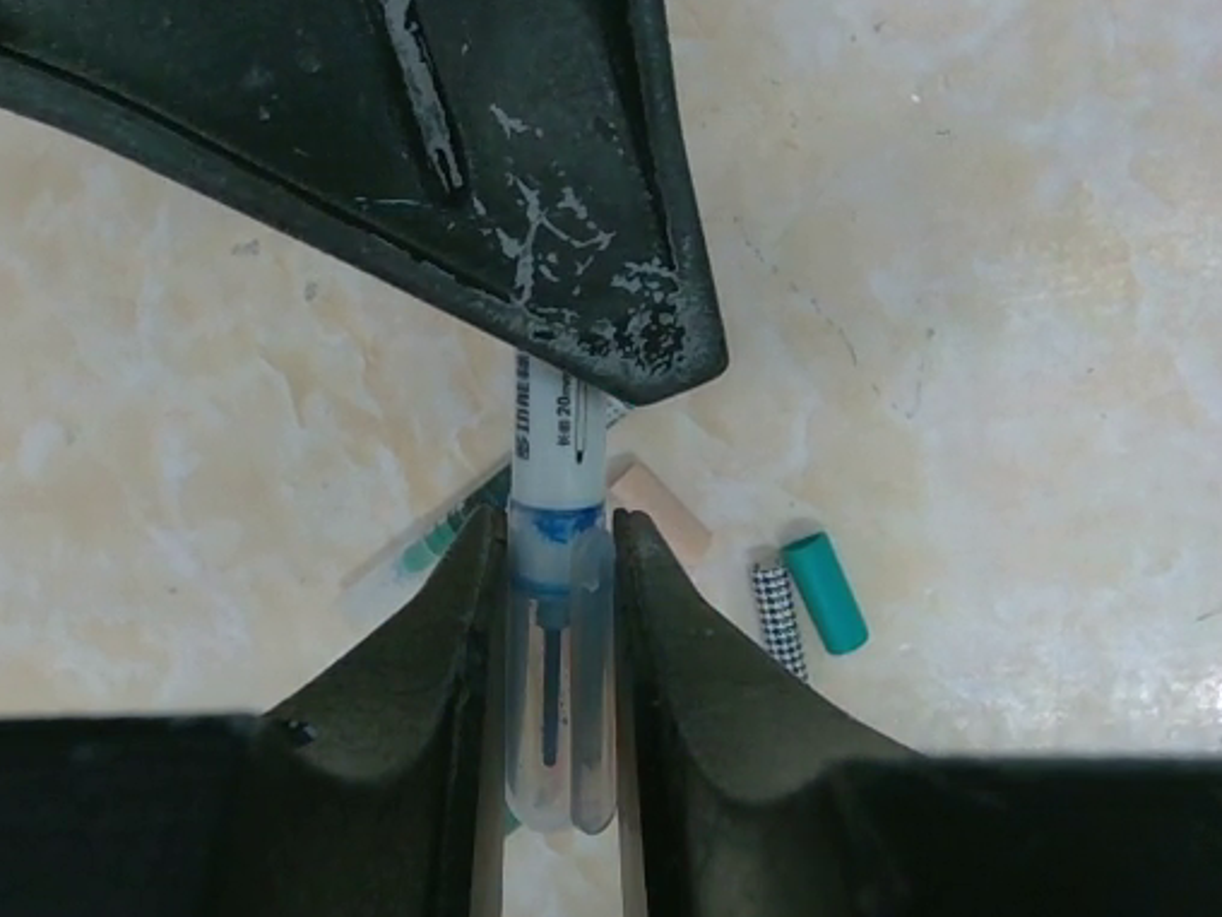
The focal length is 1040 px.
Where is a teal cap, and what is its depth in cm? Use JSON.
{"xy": [807, 554], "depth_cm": 26.8}
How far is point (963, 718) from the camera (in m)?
0.270
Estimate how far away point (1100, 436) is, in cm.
25.0
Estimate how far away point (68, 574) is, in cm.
36.2
